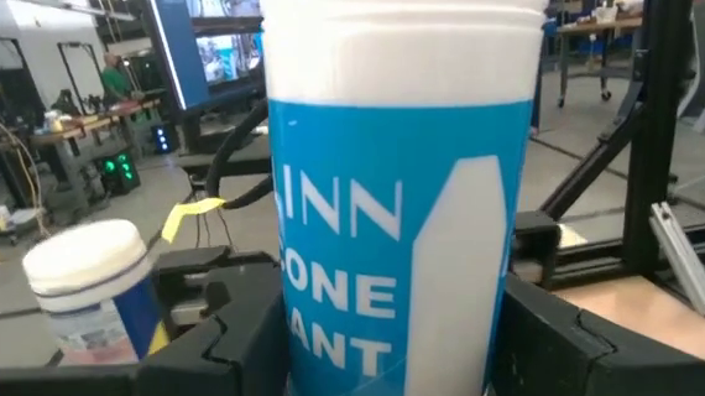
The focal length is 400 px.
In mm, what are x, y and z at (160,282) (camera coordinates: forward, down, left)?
(176, 38, 87)

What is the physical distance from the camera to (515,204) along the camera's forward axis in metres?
0.07

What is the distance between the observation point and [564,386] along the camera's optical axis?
0.07 m

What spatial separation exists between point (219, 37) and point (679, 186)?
9.405ft

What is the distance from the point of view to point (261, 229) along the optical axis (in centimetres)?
297.5

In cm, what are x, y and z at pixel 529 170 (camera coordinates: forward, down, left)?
(324.7, -22.2, -142.0)

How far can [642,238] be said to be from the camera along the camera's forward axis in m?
0.54

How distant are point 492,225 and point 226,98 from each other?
1123 mm

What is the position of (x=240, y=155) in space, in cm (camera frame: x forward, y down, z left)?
(101.0, -10.8, 28.5)

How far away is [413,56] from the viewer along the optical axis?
56 millimetres

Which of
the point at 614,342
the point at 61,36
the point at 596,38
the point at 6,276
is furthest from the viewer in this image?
the point at 596,38

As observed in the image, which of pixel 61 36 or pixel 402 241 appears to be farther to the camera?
pixel 61 36

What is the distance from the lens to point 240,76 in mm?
1153

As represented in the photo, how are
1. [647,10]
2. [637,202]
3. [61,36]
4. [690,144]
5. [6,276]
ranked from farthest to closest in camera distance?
[61,36] → [690,144] → [6,276] → [637,202] → [647,10]

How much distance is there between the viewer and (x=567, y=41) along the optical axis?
5.02 meters

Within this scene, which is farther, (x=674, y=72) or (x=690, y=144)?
(x=690, y=144)

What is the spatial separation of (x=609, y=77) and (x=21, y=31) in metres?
6.77

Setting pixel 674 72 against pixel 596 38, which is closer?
pixel 674 72

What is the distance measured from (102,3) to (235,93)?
4703 millimetres

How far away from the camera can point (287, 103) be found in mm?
66

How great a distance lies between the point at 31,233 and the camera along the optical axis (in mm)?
3478

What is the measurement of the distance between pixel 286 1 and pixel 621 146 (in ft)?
1.80
